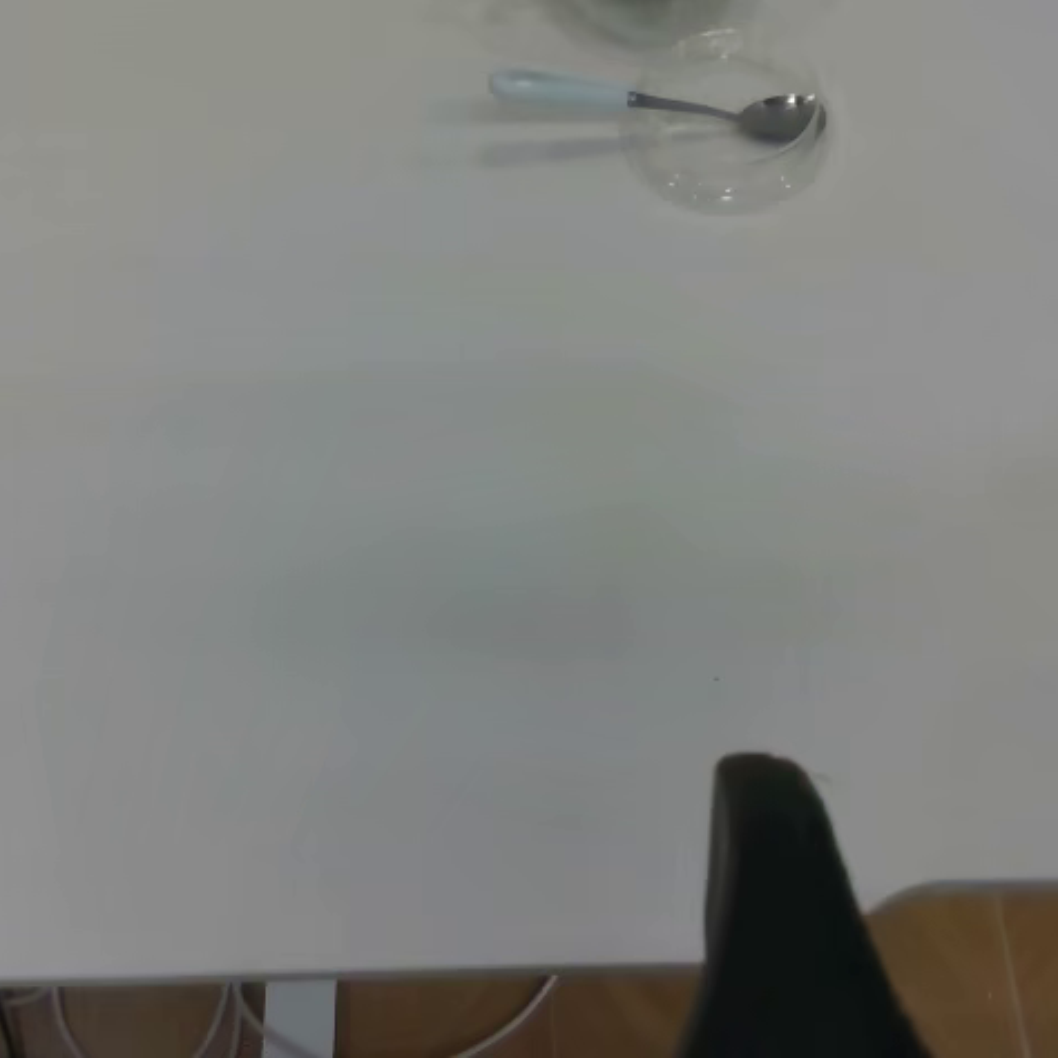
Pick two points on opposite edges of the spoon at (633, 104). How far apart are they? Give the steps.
Real size ≈ 13.6 cm
Endpoints: (493, 92), (811, 120)
Apparent size = √((811 − 493)² + (120 − 92)²) = 319 px
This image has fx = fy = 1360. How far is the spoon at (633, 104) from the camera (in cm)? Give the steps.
Distance = focal length × real size / apparent size = 1360 × 13.6 / 319 = 58.0 cm
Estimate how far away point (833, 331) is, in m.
0.54
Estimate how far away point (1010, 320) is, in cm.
53.6
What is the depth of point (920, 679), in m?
0.47
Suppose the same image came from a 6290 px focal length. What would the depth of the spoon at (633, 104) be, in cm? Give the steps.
Distance = focal length × real size / apparent size = 6290 × 13.6 / 319 = 268.2 cm
